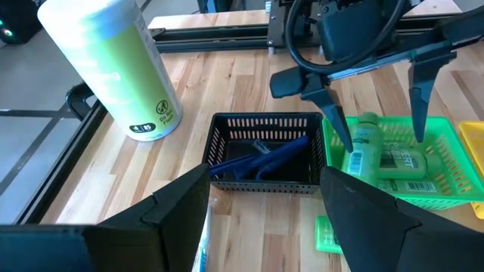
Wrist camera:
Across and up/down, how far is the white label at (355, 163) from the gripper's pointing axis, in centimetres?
Move the gripper 11.8 centimetres to the right and 6.7 centimetres down.
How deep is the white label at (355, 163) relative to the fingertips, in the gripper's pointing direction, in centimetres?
Roughly 15.7 centimetres.
